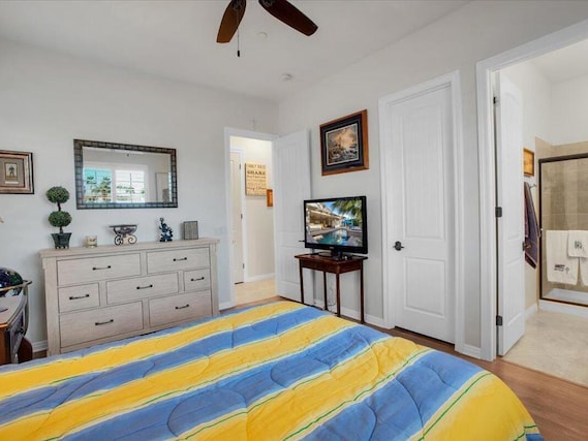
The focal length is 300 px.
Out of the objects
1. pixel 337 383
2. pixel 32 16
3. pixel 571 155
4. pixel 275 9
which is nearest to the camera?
pixel 337 383

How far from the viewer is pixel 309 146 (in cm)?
390

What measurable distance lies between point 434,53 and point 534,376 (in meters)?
2.66

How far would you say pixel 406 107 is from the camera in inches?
113

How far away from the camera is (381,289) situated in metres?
3.14

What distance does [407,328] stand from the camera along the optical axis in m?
2.99

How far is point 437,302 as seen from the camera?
8.93ft

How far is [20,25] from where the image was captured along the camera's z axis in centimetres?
258

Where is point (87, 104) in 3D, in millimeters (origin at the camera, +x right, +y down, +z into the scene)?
(-2096, -1176, 3160)

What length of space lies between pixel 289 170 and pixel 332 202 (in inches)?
43.0

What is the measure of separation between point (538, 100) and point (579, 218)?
5.13ft

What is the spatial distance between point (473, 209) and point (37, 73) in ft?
13.4

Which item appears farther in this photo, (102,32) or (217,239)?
(217,239)

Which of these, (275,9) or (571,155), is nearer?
(275,9)

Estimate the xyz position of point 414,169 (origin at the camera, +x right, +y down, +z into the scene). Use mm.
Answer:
(1149, -480, 2842)

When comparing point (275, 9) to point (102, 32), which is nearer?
point (275, 9)

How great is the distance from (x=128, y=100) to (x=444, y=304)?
12.6 feet

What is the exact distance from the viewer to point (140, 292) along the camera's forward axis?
3005mm

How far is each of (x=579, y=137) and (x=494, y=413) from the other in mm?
4312

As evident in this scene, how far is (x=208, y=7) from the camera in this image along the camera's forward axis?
235cm

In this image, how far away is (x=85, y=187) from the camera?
10.3 feet

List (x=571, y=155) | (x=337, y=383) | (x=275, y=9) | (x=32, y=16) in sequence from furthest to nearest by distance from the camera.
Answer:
(x=571, y=155) → (x=32, y=16) → (x=275, y=9) → (x=337, y=383)

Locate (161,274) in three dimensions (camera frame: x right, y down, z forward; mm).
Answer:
(-1339, 546, 3133)
